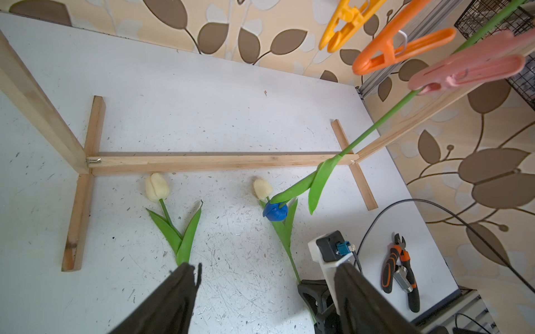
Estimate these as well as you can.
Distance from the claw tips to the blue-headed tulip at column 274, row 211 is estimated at 0.20 metres.
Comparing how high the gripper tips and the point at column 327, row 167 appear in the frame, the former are lower.
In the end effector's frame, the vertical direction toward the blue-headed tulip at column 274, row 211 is down.
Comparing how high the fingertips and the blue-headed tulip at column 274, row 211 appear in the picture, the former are lower.
